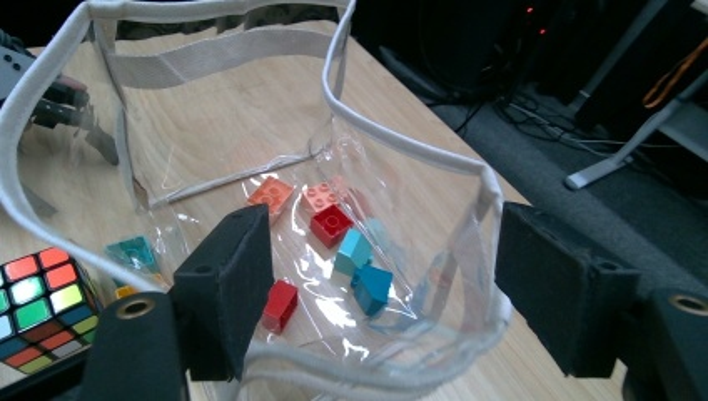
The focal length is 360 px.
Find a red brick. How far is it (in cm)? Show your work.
Pixel: (331, 224)
Opposite edges: (317, 237), (342, 212)
Size in the image = sqrt((342 - 317)^2 + (237 - 212)^2) = 35 px
True size: about 3.7 cm
Distance = focal length * true size / size in the image = 360 * 3.7 / 35 = 38.1 cm
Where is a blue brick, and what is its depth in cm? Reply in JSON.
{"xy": [373, 289], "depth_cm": 31.9}
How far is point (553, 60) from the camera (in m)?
1.92
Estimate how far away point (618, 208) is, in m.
1.54
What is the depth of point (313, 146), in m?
0.46
